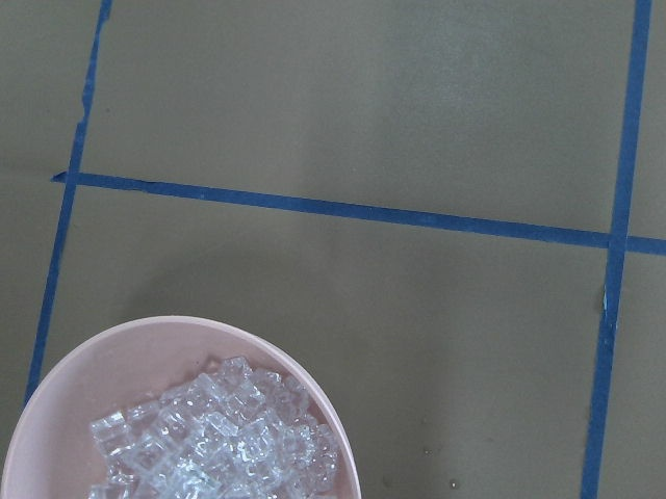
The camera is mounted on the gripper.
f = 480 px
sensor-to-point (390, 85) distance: 0.349 meters
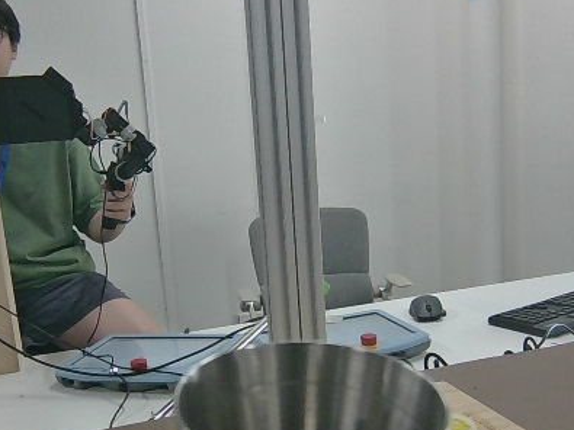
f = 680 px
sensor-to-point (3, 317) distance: 1.226 meters
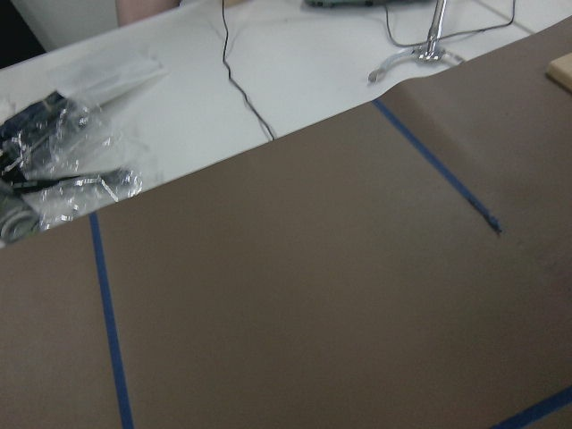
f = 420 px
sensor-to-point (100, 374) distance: 0.401 meters
